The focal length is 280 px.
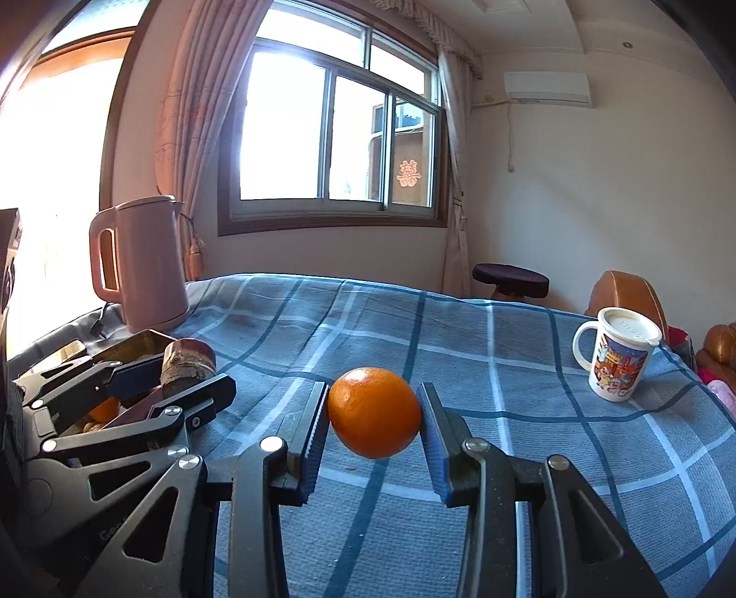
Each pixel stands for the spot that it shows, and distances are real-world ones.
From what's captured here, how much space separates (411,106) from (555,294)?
1914 millimetres

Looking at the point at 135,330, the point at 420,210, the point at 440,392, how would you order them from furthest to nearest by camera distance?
the point at 420,210, the point at 135,330, the point at 440,392

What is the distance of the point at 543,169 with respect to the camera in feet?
5.829

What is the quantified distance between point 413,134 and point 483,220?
0.983m

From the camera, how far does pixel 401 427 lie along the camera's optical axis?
95 mm

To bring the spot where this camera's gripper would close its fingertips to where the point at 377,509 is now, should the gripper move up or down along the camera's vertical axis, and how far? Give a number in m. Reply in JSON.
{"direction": "down", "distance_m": 0.091}

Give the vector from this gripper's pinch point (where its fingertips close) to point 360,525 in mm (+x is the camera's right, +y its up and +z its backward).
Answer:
(-8, -95, -14)

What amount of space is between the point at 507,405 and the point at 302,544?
0.230 metres

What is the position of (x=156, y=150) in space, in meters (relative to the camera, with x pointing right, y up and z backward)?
(-0.826, 0.641, -0.701)

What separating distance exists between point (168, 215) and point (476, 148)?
257.8cm

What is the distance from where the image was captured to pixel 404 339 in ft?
1.208

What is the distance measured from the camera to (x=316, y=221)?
4.578ft

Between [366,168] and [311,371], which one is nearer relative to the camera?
[311,371]

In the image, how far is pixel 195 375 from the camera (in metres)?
0.121

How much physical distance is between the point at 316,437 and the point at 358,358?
0.249 metres

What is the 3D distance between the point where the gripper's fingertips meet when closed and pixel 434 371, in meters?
0.205

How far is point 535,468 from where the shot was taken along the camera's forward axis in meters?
0.064

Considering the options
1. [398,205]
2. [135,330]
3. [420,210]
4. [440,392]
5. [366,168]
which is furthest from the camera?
[420,210]

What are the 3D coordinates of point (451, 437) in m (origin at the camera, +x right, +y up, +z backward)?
(0.025, -0.037, -0.079)

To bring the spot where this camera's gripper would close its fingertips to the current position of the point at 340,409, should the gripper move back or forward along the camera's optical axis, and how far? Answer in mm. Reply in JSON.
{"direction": "back", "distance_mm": 30}

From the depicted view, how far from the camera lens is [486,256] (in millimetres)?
2369

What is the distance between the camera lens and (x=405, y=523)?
0.145 m

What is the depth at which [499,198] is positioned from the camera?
84.16 inches

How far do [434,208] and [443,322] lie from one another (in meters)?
2.035

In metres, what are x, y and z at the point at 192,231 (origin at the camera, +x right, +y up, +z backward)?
(-0.685, 0.327, -0.888)

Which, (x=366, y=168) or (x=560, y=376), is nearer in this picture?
(x=560, y=376)

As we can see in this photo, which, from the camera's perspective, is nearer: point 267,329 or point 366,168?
point 267,329
